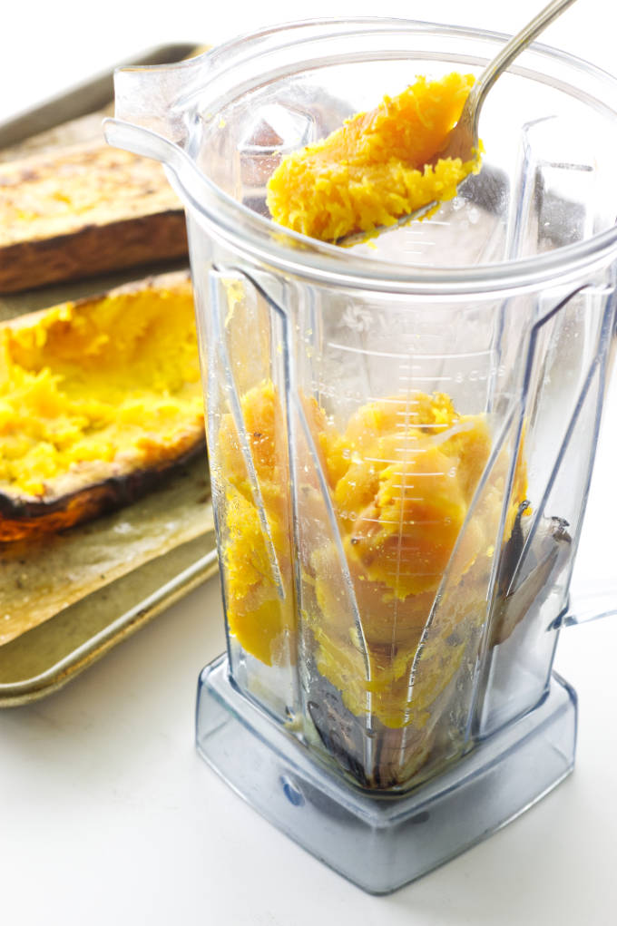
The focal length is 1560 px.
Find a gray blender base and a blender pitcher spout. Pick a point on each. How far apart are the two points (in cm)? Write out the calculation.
Gray blender base: at (383, 821), depth ≈ 60.3 cm
Blender pitcher spout: at (154, 107), depth ≈ 55.3 cm
Difference across the image ≈ 27.7 cm
Depth difference = 60.3 − 55.3 = 5.0 cm
Straight-line distance = √(difference across the image² + depth difference²) = √(27.7² + 5.0²) = 28.1 cm
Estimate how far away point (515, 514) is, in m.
0.558
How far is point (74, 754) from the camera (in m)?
0.663
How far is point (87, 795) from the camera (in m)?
0.648
